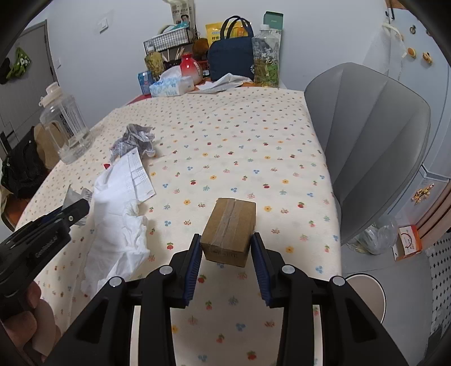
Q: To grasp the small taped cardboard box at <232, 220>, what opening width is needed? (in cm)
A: 3.3
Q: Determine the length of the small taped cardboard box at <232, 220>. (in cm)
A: 5.0
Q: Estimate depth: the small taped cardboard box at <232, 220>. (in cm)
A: 12.3
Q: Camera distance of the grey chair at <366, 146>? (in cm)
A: 37.2
